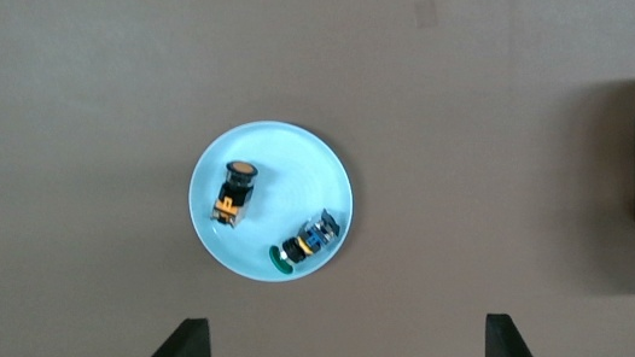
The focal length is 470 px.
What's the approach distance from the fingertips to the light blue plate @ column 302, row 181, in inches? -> About 14.8 in along the axis.
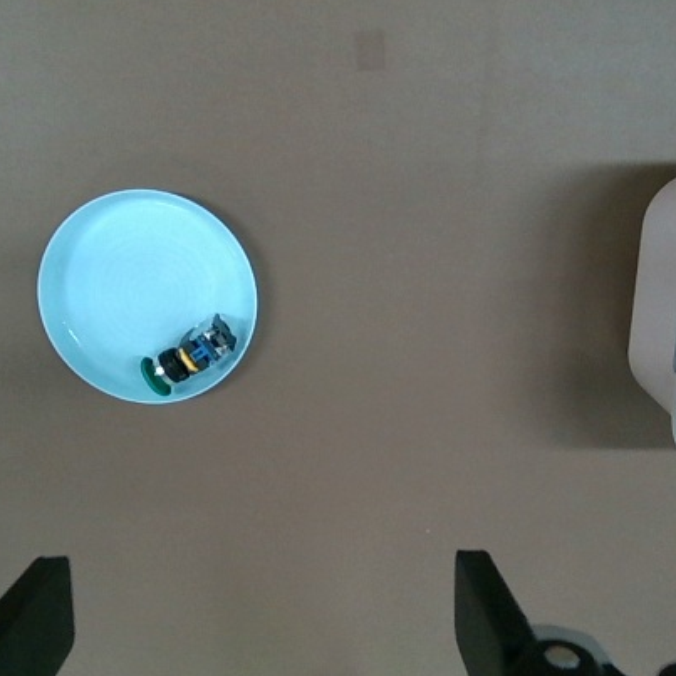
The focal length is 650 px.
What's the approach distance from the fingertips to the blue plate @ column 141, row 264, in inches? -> About 15.7 in along the axis.
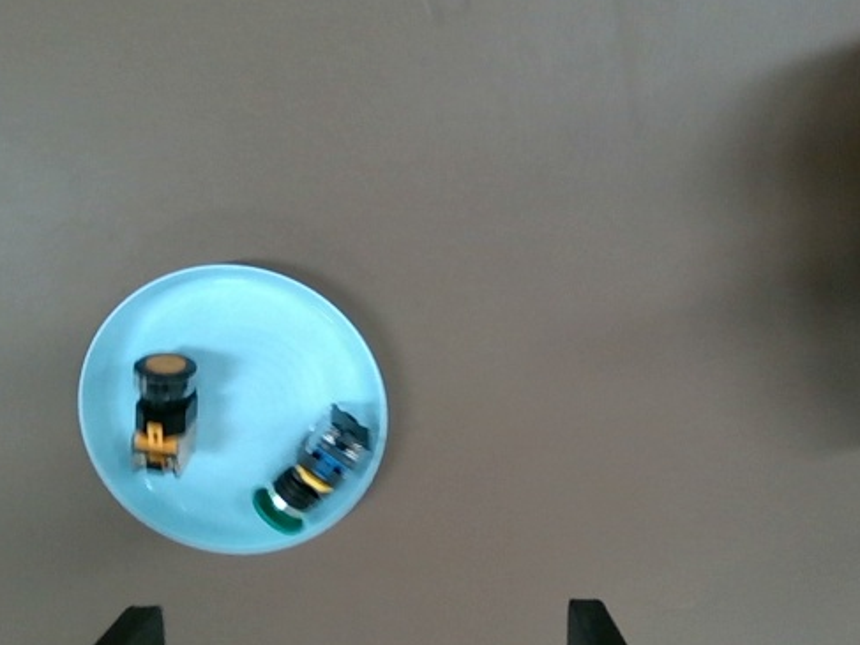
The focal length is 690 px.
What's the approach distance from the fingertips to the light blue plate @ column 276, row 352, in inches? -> About 10.5 in along the axis.
